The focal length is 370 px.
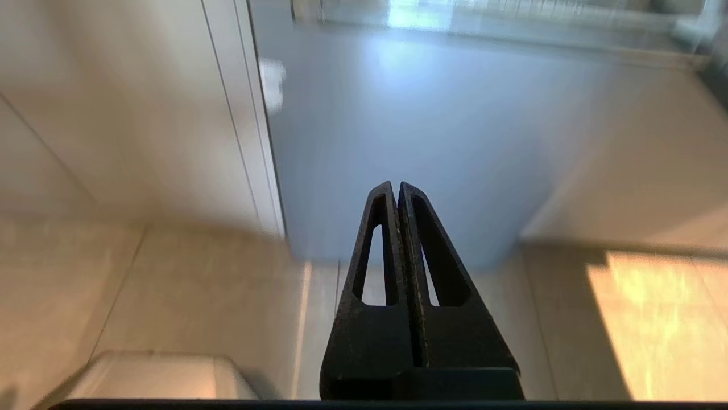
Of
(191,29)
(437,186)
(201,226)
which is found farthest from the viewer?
(201,226)

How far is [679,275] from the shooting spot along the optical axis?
1208 mm

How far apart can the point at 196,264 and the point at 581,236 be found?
1.144 m

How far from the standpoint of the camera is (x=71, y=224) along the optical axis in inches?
44.76

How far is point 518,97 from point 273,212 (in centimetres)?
70.5

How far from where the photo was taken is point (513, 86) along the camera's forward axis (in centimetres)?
60.9

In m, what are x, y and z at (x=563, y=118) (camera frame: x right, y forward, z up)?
(0.346, 0.664, 0.145)

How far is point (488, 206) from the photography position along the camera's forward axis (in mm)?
874

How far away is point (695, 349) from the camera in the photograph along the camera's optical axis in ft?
3.523

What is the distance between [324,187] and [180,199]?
0.458m

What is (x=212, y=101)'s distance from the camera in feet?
2.467

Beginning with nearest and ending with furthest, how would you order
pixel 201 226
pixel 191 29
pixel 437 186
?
pixel 191 29 → pixel 437 186 → pixel 201 226

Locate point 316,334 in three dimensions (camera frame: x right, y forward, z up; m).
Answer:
(-0.136, 1.014, -0.360)

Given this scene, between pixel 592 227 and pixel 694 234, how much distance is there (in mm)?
315

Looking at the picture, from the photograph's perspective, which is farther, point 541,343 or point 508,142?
point 541,343

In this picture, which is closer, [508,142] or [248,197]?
[508,142]

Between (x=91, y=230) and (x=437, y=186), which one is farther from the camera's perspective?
(x=91, y=230)

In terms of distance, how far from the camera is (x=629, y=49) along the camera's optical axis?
21.95 inches

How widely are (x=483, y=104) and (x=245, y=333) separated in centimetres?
82.0

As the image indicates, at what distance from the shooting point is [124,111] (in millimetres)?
778

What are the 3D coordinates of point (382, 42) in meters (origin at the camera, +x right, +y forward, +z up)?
(0.023, 0.551, 0.231)

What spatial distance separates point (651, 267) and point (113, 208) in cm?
166.5

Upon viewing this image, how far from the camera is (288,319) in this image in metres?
1.032
